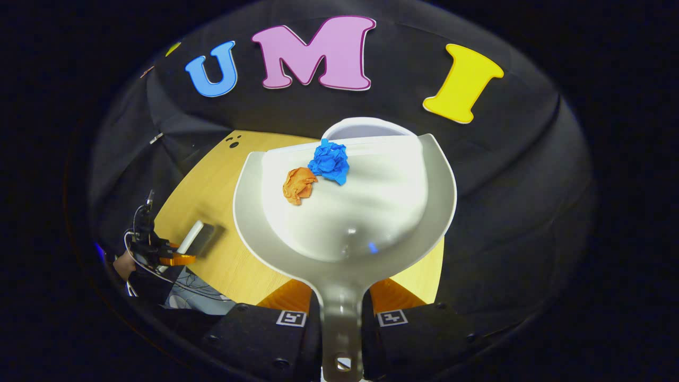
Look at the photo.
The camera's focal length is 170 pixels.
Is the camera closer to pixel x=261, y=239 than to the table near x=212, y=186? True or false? True.
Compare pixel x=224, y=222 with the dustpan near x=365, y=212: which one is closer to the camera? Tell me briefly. Should be the dustpan near x=365, y=212.
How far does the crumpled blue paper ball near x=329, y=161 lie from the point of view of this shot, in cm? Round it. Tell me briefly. Maybe 17 centimetres.
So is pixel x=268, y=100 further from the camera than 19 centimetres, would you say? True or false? True.
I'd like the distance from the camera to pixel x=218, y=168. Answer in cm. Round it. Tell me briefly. Depth: 48 centimetres.
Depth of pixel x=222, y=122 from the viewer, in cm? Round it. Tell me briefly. 54 centimetres from the camera.
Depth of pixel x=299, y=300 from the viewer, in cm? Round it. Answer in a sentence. Its depth is about 8 centimetres.
